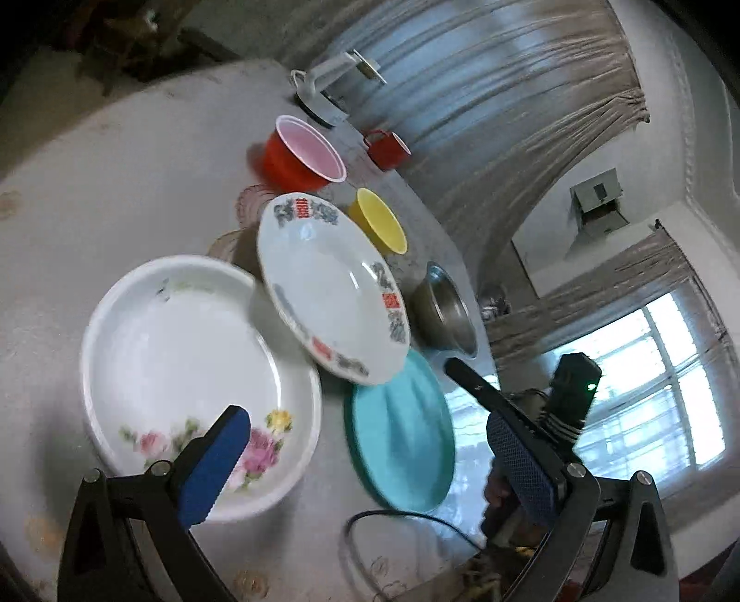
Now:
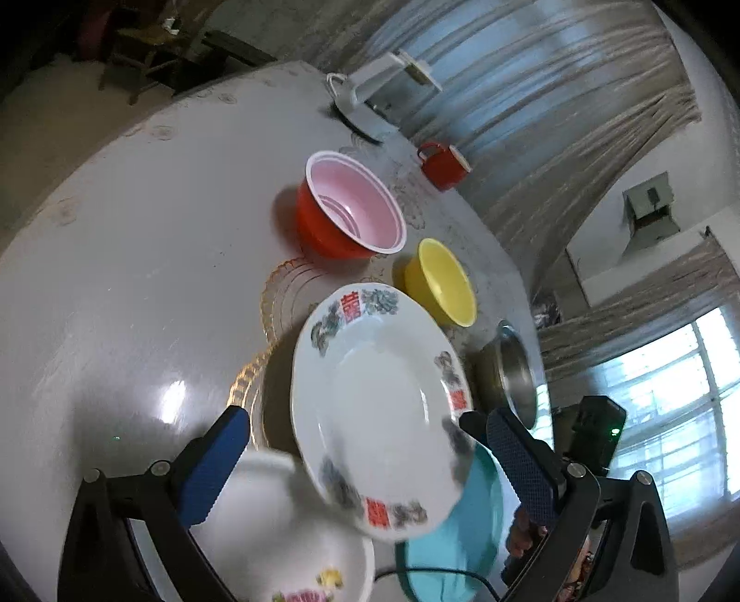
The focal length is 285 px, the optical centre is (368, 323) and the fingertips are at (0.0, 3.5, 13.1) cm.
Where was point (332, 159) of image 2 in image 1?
[294, 122]
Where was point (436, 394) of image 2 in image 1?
[372, 292]
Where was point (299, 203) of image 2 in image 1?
[268, 143]
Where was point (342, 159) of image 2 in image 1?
[300, 123]
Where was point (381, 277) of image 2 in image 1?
[326, 199]
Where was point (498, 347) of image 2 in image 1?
[430, 285]
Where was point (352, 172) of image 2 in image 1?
[308, 133]
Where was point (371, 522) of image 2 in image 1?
[315, 349]
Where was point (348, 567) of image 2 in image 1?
[296, 407]
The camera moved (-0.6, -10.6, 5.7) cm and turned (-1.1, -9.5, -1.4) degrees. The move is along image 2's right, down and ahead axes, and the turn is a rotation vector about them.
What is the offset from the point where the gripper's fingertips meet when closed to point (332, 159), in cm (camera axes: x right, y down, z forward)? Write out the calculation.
In image 1: (294, 122)
Lens distortion: too large to triangulate
Depth by eye ≈ 23.2 cm
Right of the camera ≈ -3.3 cm
Down from the camera ≈ -15.2 cm
Offset = (right, down, depth) - fingertips = (-3.3, -15.2, 23.2) - (0.0, 3.5, 13.1) = (-3.3, -18.7, 10.1) cm
Between the fingers? no
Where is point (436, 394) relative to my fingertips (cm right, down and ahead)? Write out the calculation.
In image 1: (372, 292)
Lens distortion: small
Without the rotation = (372, 292) rotated by (1.1, 9.5, 1.4) degrees = (421, 287)
Shift in y = 287 - 394 = -107 px
Pixels from centre = 287 - 323 = -36 px
Depth = (focal length * move down - pixels from centre * move ahead) / shift = (285 * (-10.6) - (-36) * 5.7) / (-107) = (-3021 - (-205.2)) / (-107) = -2815.8 / (-107) = 26.3 cm
Right of the camera ≈ 6.6 cm
Down from the camera ≈ 6.9 cm
Offset = (right, down, depth) - fingertips = (6.6, 6.9, 26.3) - (0.0, 3.5, 13.1) = (6.6, 3.4, 13.2) cm
Between the fingers? no
